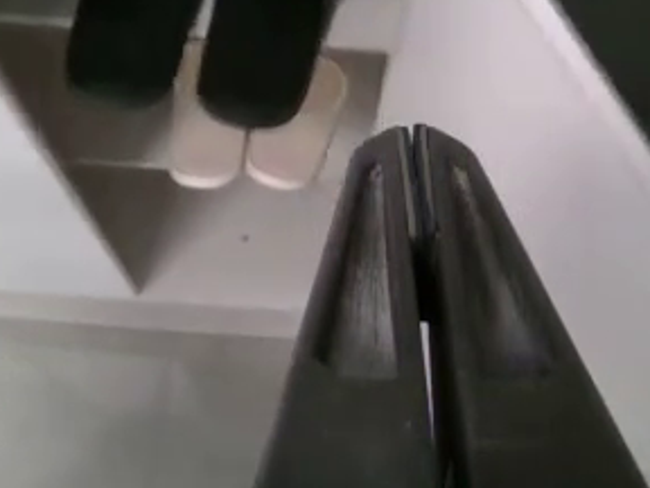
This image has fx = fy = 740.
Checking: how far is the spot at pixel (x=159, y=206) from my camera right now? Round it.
103cm
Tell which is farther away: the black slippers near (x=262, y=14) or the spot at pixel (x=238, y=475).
the spot at pixel (x=238, y=475)
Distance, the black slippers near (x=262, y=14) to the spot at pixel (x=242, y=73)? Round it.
5cm
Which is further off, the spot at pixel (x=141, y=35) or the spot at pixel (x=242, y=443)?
the spot at pixel (x=242, y=443)
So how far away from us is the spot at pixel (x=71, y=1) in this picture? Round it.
57cm
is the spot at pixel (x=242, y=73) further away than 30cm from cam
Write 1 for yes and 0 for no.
1
